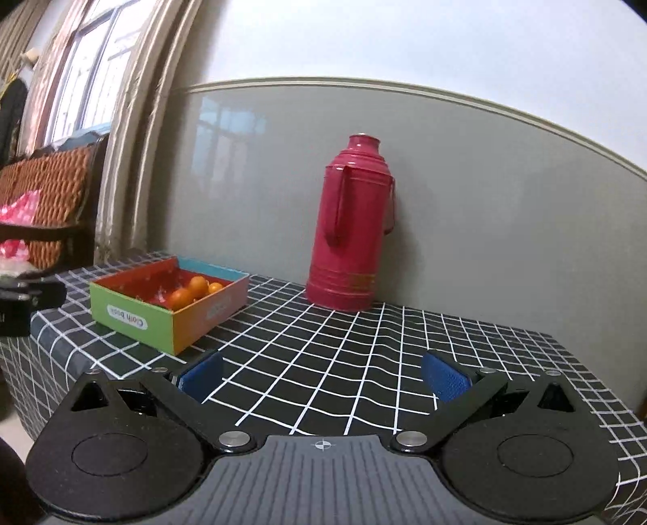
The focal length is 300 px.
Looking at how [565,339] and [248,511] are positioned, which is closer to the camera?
[248,511]

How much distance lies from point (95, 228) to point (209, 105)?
1.790ft

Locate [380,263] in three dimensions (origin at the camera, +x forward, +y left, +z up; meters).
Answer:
(0.714, -0.143, 0.036)

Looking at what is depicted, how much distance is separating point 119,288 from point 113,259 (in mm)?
469

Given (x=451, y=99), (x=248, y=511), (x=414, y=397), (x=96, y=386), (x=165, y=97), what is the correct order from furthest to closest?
1. (x=165, y=97)
2. (x=451, y=99)
3. (x=414, y=397)
4. (x=96, y=386)
5. (x=248, y=511)

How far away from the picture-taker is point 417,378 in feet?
1.22

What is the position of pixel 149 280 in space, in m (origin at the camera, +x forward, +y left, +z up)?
(0.475, 0.303, -0.004)

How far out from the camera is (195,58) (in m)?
0.77

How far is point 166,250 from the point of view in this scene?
2.878ft

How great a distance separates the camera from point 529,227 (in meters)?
0.60

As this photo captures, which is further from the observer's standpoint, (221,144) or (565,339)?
(221,144)

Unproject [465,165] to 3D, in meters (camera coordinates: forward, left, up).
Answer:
(0.625, -0.343, 0.269)

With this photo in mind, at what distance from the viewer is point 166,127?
2.684 feet

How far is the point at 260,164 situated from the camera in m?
0.76

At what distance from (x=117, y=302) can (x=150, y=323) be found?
6.1 centimetres

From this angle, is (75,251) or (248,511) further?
(75,251)

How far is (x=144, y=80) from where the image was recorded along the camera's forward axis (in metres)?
0.66

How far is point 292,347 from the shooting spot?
0.41m

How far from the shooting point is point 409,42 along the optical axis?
0.61 metres

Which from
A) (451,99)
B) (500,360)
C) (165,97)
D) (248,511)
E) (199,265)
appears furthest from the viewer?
(165,97)

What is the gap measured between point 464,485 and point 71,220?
1147 millimetres

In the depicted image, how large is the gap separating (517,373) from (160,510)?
0.52 m

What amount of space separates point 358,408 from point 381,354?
0.15 metres
